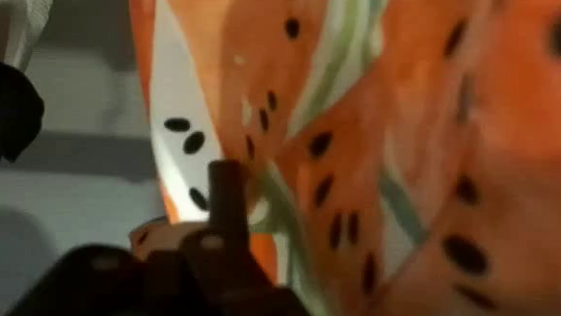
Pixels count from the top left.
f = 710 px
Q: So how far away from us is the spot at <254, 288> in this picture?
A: The spot at <254, 288> sits about 10.5 cm away.
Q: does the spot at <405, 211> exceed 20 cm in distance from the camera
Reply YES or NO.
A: NO
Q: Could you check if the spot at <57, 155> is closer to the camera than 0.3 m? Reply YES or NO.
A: NO
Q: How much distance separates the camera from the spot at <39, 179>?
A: Estimated at 48.8 cm.
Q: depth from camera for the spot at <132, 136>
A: 48.8 cm or so.
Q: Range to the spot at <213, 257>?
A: That's 12.0 cm.
